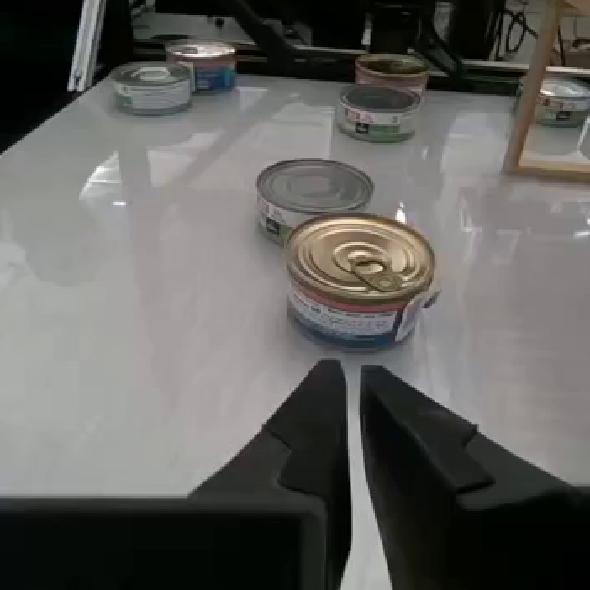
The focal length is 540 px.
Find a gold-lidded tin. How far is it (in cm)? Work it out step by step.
Location: (385, 69)
Opposite edges: (354, 64), (427, 77)
Apparent size = √((427 − 354)² + (77 − 64)²) = 74 px
Physical size ≈ 9.0 cm
Depth = focal length × physical size / apparent size = 540 × 9.0 / 74 = 65.7 cm
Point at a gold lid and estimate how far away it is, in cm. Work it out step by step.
Location: (358, 256)
Opposite edges: (286, 258), (434, 258)
Apparent size = 434 − 286 = 148 px
Physical size ≈ 8.5 cm
Depth = focal length × physical size / apparent size = 540 × 8.5 / 148 = 31.0 cm
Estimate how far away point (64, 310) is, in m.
0.32
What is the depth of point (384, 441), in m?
0.08
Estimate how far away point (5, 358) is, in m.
0.29
